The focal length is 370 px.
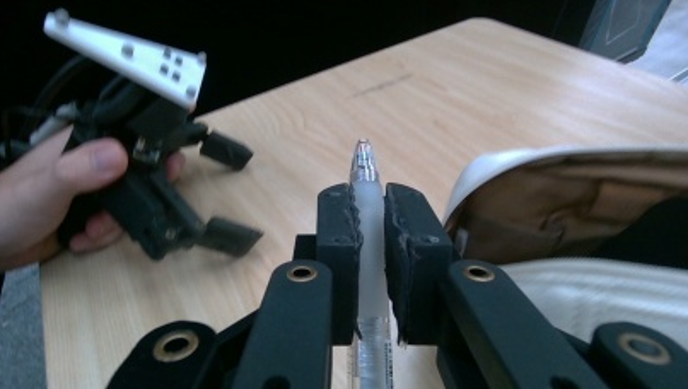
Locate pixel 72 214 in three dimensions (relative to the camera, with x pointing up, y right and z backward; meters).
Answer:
(-0.013, -0.184, -0.246)

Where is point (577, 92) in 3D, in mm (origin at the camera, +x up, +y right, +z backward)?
(106, 245, -389)

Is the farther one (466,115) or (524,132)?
(466,115)

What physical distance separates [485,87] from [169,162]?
0.326 m

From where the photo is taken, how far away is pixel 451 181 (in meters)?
0.304

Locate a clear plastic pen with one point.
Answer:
(366, 203)

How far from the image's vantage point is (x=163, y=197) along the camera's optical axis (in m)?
0.222

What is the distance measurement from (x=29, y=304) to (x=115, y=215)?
3.809 ft

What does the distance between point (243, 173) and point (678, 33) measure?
7.964 ft

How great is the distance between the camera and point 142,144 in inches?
8.75

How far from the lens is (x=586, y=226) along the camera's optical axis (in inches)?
7.11

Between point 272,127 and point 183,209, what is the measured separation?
0.173 metres

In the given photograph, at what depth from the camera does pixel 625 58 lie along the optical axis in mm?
1529

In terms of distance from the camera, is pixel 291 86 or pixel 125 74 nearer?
pixel 125 74

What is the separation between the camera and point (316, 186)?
0.309 m

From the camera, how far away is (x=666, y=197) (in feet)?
0.536

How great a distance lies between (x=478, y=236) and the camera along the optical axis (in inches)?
7.91

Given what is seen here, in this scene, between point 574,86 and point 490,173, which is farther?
point 574,86

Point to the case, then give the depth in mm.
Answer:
[564, 200], 177 mm
